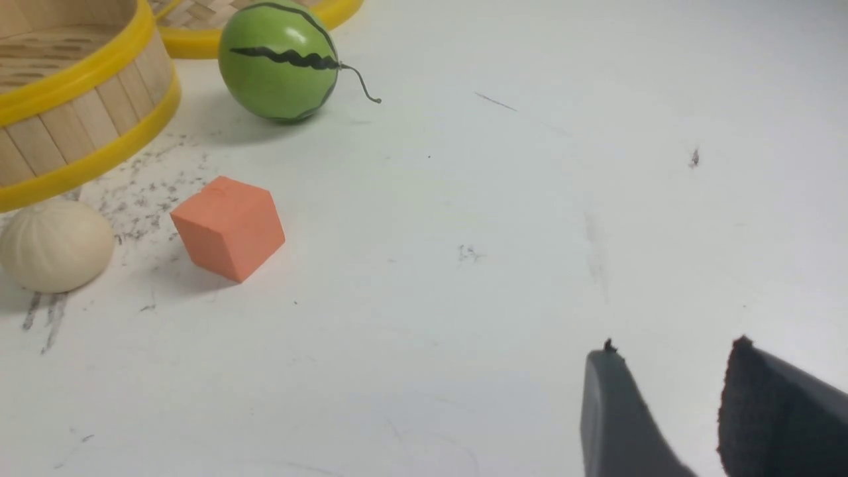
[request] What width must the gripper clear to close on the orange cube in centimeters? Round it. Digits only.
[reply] 5
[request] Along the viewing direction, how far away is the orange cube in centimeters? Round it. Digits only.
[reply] 29
